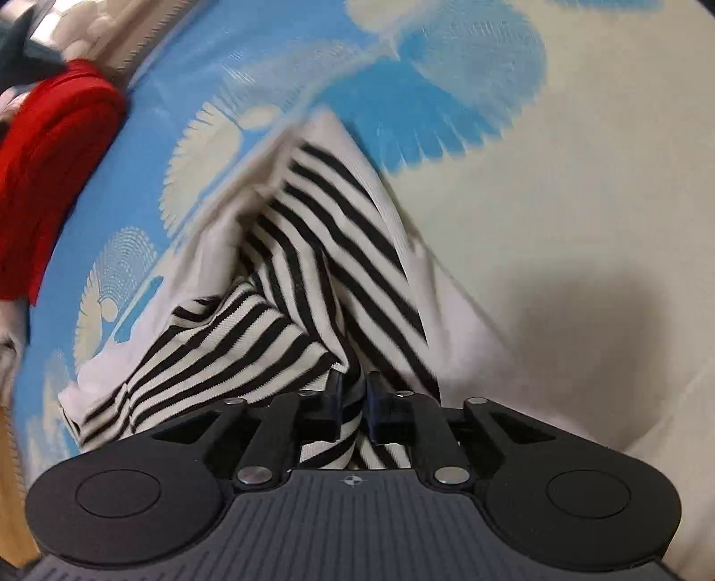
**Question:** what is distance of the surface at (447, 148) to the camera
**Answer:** Approx. 20.1 cm.

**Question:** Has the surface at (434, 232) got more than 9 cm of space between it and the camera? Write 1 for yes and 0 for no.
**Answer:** 1

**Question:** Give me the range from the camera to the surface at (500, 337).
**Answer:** Approx. 16.8 cm.

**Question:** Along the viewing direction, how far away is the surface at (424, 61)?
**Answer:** Approx. 22.2 cm.

